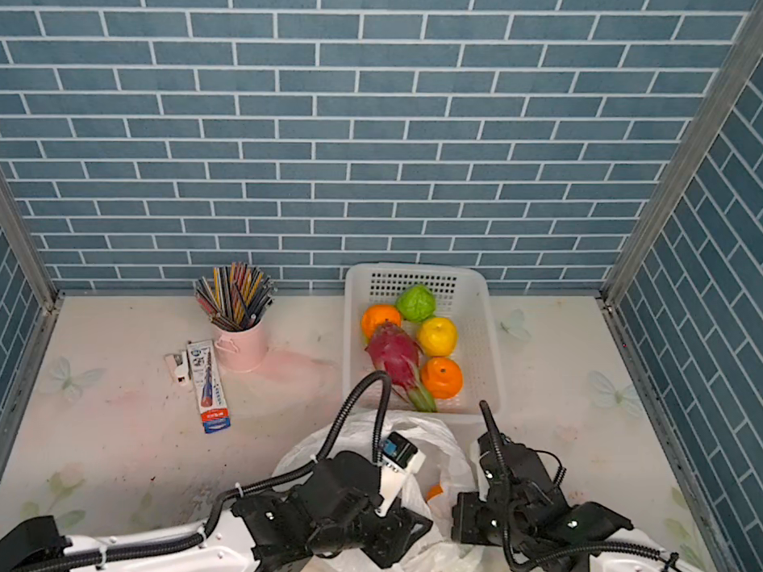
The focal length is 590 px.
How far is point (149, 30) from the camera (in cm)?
86.6
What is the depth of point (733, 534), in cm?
93.6
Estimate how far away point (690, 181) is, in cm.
103.3
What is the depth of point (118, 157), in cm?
102.9
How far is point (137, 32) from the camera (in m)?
0.871
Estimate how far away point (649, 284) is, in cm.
115.6
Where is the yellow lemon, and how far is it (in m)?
(437, 334), 1.080 m
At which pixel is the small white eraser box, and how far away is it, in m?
(178, 369), 1.082 m
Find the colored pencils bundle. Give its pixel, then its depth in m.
(234, 296), 1.055 m
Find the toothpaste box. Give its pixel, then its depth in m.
(207, 379), 1.079 m
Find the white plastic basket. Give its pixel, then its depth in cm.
(462, 294), 116.1 cm
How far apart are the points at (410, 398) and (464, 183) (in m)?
0.402
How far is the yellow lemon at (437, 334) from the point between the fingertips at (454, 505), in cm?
33.1
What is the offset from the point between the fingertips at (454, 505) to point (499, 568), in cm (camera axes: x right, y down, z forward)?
6.9, 9.5, 0.8
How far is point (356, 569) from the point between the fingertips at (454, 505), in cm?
20.1
